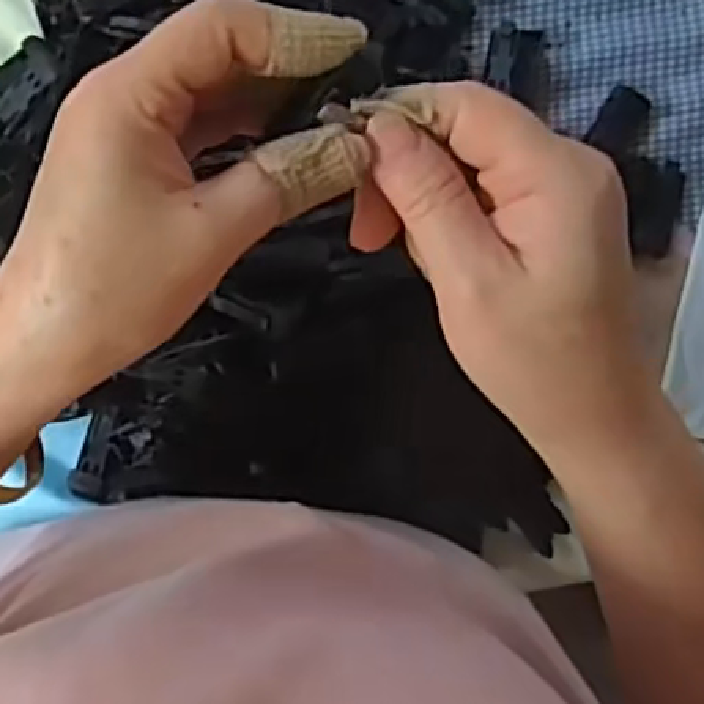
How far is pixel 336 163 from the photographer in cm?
26.4

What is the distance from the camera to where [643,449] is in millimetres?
280

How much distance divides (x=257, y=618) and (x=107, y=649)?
0.04 m

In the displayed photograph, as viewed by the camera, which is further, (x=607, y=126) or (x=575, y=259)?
(x=607, y=126)

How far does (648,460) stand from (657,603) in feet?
0.20

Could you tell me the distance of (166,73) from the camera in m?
0.24

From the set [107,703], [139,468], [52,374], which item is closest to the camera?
[107,703]

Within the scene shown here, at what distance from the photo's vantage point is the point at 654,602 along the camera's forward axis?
12.65 inches

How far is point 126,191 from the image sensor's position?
24.3cm

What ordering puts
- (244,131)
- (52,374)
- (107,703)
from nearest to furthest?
(107,703) → (52,374) → (244,131)

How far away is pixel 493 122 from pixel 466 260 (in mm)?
38

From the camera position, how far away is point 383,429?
46.2cm

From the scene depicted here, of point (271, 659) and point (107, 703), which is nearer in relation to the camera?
point (107, 703)

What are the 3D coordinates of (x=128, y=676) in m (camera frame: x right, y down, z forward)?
(-0.051, 0.073, 0.235)

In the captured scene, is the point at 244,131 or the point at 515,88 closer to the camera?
the point at 244,131

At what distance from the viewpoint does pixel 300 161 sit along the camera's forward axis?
26.1 cm

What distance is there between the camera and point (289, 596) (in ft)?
0.93

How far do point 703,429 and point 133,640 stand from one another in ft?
1.22

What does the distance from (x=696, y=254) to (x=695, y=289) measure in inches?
0.70

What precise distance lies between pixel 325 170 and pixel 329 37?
0.115 ft

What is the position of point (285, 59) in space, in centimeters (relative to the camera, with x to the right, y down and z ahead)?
(-1.7, -7.6, 25.4)

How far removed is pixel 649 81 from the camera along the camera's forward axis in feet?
1.73

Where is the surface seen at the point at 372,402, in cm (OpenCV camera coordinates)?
(0.8, 2.1, 44.8)
